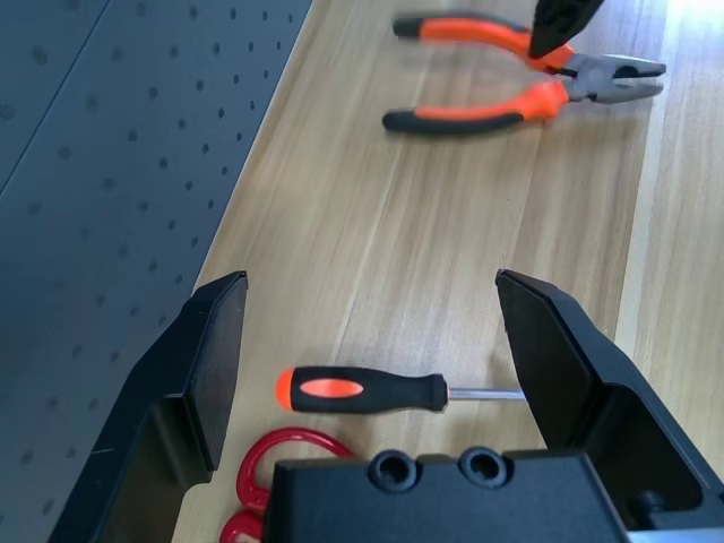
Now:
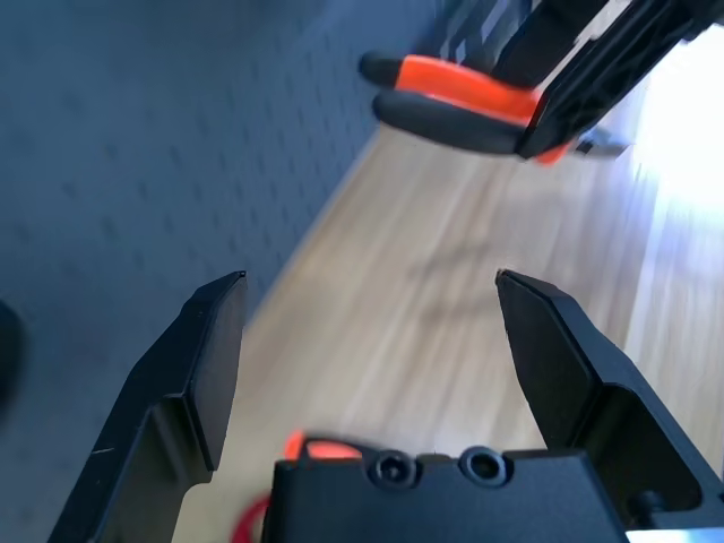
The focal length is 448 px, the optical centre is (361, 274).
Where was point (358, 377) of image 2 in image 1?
[341, 295]
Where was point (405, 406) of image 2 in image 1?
[398, 321]
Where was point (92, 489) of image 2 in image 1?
on the gripper
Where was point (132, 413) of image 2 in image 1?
on the gripper
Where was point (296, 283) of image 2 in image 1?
[252, 196]
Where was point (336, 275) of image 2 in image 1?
[297, 179]
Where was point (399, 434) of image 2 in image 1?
[396, 353]
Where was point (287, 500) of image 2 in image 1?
on the gripper
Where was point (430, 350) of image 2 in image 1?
[418, 253]
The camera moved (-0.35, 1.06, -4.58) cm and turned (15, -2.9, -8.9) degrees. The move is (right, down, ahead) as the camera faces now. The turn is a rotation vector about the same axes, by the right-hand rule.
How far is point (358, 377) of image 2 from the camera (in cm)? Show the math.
Same point in image 1: (341, 295)
Lens distortion: small
With the camera's turn undone = (341, 295) rotated by (-15, 2.9, 8.9) degrees = (351, 414)
Disparity in y = 414 − 377 = 37 px
Pixels from centre = 414 − 274 = 140 px
Depth = (focal length × move down − pixels from centre × move ahead) ÷ disparity = (448 × 1.06 − 140 × (-4.58)) ÷ 37 = (474.88 − (-641.2)) ÷ 37 = 1116.08 ÷ 37 = 30.2 cm
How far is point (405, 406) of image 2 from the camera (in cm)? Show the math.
Same point in image 1: (398, 321)
Lens distortion: small
With the camera's turn undone = (398, 321) rotated by (-15, 2.9, 8.9) degrees = (406, 454)
Disparity in y = 454 − 406 = 48 px
Pixels from centre = 454 − 274 = 180 px
Depth = (focal length × move down − pixels from centre × move ahead) ÷ disparity = (448 × 1.06 − 180 × (-4.58)) ÷ 48 = (474.88 − (-824.4)) ÷ 48 = 1299.28 ÷ 48 = 27.1 cm
